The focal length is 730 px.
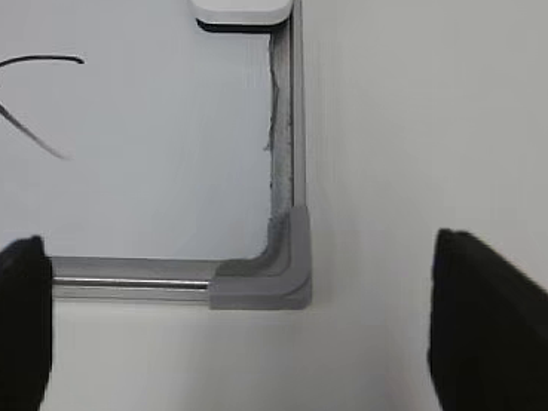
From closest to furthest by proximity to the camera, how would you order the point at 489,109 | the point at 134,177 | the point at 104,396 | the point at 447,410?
the point at 447,410
the point at 104,396
the point at 134,177
the point at 489,109

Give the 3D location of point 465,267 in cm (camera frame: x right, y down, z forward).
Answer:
(2.7, 0.9, 10.5)

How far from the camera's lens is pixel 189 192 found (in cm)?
36.5

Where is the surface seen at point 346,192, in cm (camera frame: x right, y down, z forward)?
(3.7, -0.7, 37.6)

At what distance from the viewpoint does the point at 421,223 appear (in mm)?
368

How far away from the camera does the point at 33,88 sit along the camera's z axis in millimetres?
394

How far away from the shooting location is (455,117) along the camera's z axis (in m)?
0.40

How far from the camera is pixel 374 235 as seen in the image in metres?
0.36

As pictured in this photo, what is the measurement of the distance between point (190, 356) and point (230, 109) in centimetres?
13.4

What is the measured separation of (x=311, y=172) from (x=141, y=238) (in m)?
0.09

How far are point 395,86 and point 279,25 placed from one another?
7.6 cm

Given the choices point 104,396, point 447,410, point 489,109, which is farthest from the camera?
point 489,109

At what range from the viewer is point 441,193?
0.38 metres

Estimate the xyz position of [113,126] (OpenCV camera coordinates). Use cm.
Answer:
(-8.5, -4.2, 38.3)

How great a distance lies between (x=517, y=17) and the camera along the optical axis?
0.44 m

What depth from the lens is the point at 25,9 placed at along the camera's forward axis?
42.4cm

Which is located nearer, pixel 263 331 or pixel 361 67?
pixel 263 331

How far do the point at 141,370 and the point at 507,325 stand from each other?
0.26 m

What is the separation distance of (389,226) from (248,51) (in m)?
0.13

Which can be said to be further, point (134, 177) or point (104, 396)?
point (134, 177)

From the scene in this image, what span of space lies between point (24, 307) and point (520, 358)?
6.7 centimetres

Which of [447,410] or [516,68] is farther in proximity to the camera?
[516,68]

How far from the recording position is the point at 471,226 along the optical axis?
1.207 feet
